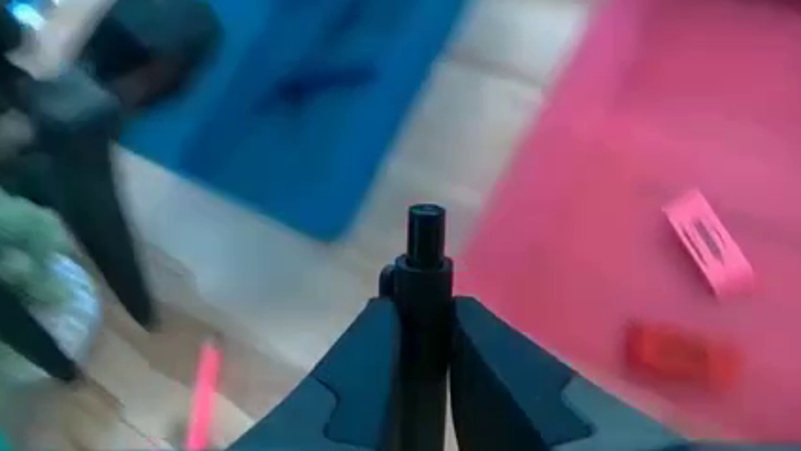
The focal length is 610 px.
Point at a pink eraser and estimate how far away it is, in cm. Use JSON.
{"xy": [709, 244], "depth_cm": 31.2}
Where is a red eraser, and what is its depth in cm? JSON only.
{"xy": [681, 353], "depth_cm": 30.3}
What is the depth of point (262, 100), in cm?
46.4
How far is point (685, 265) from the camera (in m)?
0.320
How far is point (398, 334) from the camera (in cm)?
9.1
